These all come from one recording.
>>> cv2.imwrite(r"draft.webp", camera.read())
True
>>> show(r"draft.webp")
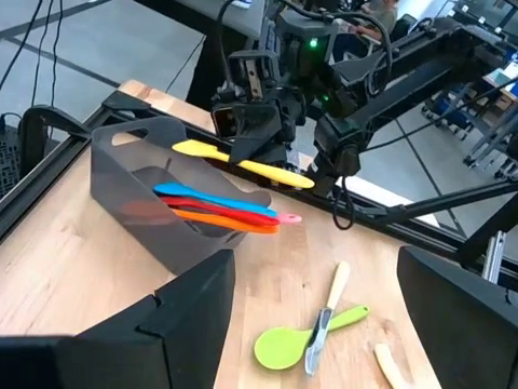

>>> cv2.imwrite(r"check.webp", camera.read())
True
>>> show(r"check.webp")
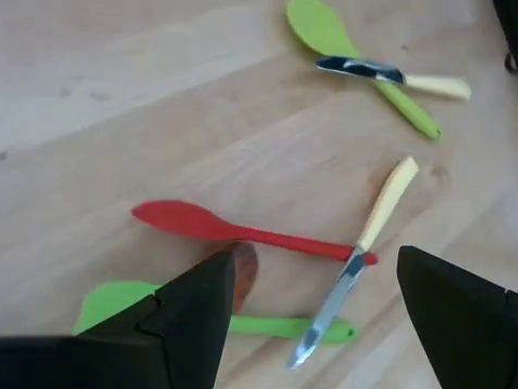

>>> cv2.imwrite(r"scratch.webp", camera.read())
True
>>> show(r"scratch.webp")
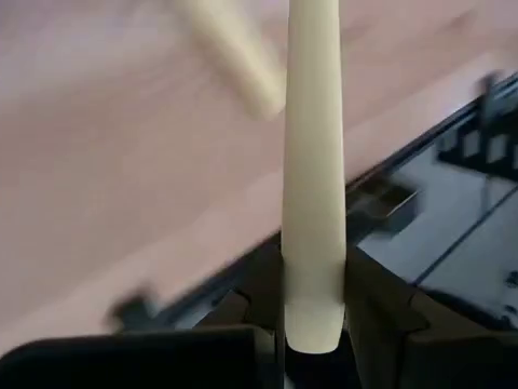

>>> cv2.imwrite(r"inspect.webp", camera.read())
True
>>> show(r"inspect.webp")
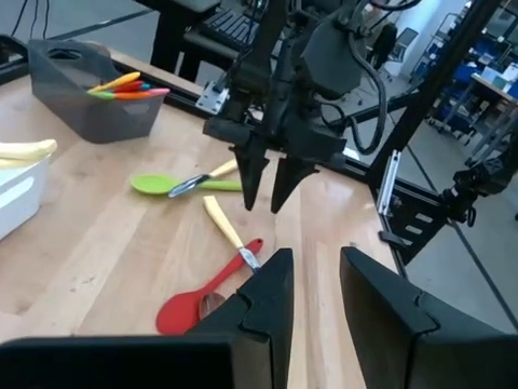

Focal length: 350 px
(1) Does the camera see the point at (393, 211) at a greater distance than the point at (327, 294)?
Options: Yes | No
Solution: Yes
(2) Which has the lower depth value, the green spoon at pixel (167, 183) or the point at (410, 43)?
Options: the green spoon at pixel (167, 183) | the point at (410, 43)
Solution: the green spoon at pixel (167, 183)
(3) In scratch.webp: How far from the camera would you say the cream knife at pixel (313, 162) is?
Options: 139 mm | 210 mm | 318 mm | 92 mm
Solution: 92 mm
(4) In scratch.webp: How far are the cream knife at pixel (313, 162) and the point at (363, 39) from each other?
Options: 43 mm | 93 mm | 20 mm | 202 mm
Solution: 202 mm
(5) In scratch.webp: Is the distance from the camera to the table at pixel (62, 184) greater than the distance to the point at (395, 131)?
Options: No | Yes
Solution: No
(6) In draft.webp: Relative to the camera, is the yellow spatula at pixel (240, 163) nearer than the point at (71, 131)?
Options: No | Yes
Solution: Yes
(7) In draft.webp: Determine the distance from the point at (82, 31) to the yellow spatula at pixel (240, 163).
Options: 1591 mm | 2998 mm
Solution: 2998 mm
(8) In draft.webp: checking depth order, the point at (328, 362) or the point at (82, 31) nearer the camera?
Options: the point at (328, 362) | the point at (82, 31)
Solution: the point at (328, 362)
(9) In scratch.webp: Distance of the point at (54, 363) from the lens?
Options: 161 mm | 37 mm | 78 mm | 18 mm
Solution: 37 mm
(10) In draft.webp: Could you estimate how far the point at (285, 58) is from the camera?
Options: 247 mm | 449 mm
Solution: 449 mm
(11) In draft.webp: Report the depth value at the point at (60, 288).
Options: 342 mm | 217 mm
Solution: 342 mm
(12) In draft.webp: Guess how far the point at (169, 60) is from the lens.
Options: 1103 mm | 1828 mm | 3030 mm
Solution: 3030 mm
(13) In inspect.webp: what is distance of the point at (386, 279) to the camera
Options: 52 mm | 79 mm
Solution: 79 mm
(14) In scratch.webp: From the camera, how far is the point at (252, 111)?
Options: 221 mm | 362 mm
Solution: 221 mm
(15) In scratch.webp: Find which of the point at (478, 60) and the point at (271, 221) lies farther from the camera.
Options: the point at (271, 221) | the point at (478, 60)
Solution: the point at (478, 60)
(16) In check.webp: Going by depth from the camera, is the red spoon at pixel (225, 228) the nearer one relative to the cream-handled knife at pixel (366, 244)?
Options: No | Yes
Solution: Yes
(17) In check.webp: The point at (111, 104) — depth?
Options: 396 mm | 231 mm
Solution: 231 mm
